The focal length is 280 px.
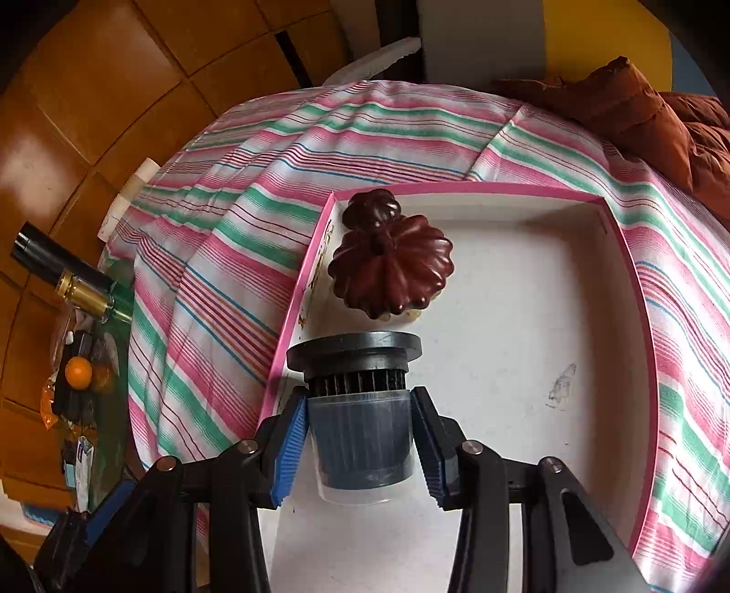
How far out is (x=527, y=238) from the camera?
151 mm

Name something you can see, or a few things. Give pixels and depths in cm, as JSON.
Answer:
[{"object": "black cap", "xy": [354, 353], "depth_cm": 10.1}, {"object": "dark red pumpkin-shaped pot", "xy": [393, 273], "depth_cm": 12.8}, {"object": "pink-rimmed box", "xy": [456, 188], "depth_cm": 15.1}]

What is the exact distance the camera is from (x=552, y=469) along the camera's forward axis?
6.3 centimetres

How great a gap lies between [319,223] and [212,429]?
0.156 metres

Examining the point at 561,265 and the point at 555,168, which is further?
the point at 555,168

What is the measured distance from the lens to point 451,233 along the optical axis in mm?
168

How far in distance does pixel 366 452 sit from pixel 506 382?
0.258 feet

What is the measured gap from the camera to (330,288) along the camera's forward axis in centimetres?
17.7

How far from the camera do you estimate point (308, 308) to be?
159 mm

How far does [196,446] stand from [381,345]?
0.161 m

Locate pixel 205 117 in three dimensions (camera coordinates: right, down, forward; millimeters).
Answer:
(-479, -630, 609)

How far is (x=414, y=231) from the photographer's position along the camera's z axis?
136mm

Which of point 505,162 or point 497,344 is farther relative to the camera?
point 505,162

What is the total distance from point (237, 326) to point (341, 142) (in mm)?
218

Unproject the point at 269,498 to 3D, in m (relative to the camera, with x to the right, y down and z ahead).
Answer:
(-0.024, 0.048, 0.061)

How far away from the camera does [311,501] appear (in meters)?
0.127

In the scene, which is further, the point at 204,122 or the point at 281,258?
the point at 204,122

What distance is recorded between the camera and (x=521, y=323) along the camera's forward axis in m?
0.133
